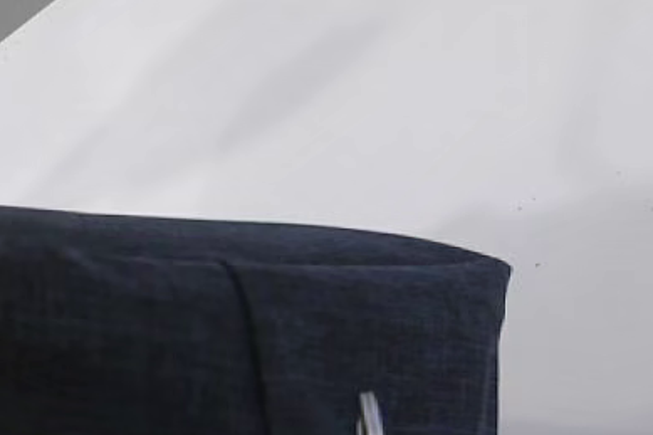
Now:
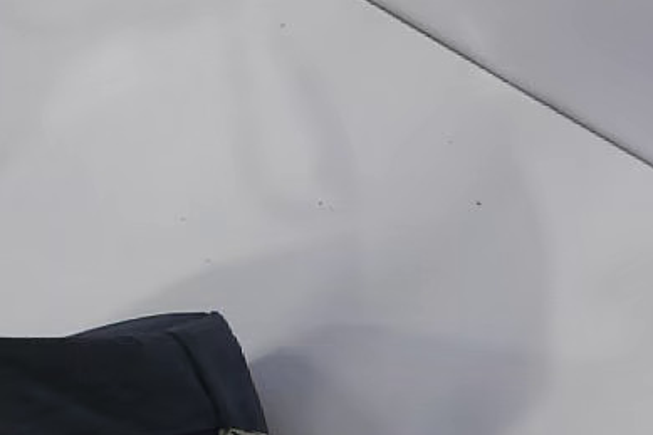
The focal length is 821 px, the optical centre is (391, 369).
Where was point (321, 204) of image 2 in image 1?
[639, 214]
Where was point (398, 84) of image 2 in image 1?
out of view
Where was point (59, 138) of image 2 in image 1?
[354, 100]
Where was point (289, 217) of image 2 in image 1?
[591, 224]
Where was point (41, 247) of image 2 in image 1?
[298, 211]
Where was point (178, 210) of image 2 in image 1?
[457, 195]
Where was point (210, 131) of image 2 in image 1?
[521, 111]
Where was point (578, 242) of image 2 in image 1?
out of view
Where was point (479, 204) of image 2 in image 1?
out of view
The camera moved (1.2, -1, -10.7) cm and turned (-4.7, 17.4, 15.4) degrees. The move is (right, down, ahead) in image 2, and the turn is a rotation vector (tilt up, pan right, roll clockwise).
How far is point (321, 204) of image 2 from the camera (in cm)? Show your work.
Match in image 1: (639, 214)
Lens distortion: small
Without the rotation = (639, 214) rotated by (4.7, -17.4, -15.4) degrees = (330, 123)
Parallax in y = 123 - 204 = -81 px
Pixels from centre = 123 - 369 = -246 px
Depth = (focal length × move down - pixels from centre × move ahead) / parallax = (821 × (-1) - (-246) × (-10.7)) / (-81) = (-821 - 2632.2) / (-81) = -3453.2 / (-81) = 42.6 cm
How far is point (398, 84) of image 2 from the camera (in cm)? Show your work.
Match in image 1: out of view, so can't triangulate
Depth ≈ 44.4 cm
